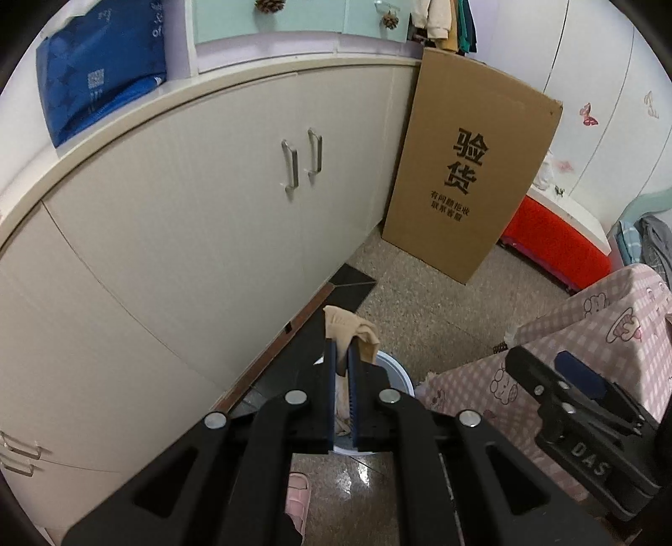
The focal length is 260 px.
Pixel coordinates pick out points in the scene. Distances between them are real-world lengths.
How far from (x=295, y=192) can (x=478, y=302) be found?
2.885 ft

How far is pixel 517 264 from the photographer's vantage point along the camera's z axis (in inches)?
44.16

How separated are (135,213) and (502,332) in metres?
1.176

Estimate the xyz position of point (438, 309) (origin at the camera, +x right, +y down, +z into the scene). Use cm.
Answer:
(38.9, 11.1, 94.8)

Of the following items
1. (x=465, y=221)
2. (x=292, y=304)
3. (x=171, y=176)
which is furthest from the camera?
(x=465, y=221)

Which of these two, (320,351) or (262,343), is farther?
(320,351)

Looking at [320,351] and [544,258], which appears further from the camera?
[544,258]

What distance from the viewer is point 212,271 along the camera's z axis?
1.302 feet

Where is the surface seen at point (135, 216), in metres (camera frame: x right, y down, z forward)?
(-0.235, -0.074, 0.223)

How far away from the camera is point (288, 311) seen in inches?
29.66

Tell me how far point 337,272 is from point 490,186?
0.653 meters

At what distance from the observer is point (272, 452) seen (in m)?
0.049

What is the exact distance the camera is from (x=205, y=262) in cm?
37.1

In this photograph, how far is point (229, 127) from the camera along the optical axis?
27.2 cm

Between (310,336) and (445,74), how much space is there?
3.093 feet

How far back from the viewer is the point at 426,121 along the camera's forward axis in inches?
26.08

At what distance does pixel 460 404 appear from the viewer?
1.367 feet
